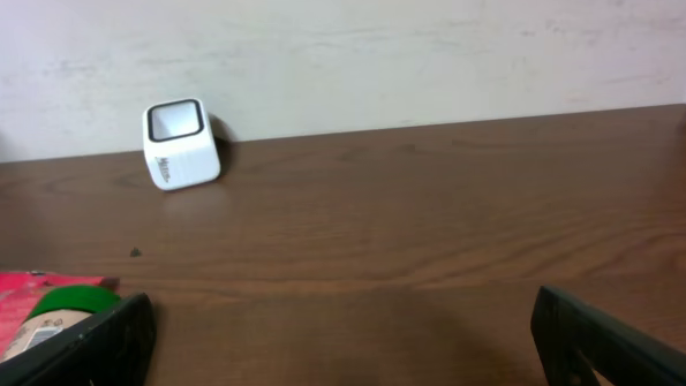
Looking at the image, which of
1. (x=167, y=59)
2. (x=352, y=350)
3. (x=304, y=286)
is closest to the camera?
(x=352, y=350)

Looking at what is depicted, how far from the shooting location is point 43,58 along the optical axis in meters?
0.538

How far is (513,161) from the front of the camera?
475 mm

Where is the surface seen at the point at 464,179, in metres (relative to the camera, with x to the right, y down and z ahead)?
(0.145, -0.017, 0.450)

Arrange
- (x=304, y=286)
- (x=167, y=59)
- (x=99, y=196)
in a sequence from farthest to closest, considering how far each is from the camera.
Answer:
(x=167, y=59) > (x=99, y=196) > (x=304, y=286)

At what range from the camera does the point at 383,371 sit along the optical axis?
9.91 inches

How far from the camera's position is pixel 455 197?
0.418m

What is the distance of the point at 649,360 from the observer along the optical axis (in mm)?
62

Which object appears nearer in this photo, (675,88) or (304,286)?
(304,286)

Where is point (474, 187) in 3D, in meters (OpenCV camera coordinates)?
(0.151, -0.007, 0.433)

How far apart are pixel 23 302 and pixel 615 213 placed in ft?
1.743

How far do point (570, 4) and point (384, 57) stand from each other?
25.9cm

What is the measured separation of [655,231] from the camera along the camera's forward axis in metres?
0.343

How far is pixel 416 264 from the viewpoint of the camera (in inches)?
13.19

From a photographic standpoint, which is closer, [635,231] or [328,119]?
[635,231]

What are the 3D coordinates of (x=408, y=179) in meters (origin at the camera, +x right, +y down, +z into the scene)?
(0.081, -0.017, 0.462)

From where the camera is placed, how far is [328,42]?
53.0cm

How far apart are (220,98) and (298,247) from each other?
31.9 cm

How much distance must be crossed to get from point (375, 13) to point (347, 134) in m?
0.179

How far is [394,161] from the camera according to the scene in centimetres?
50.0

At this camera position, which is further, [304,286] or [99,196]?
[99,196]

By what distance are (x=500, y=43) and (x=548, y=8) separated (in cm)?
7.2

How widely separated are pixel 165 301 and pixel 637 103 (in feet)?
2.316
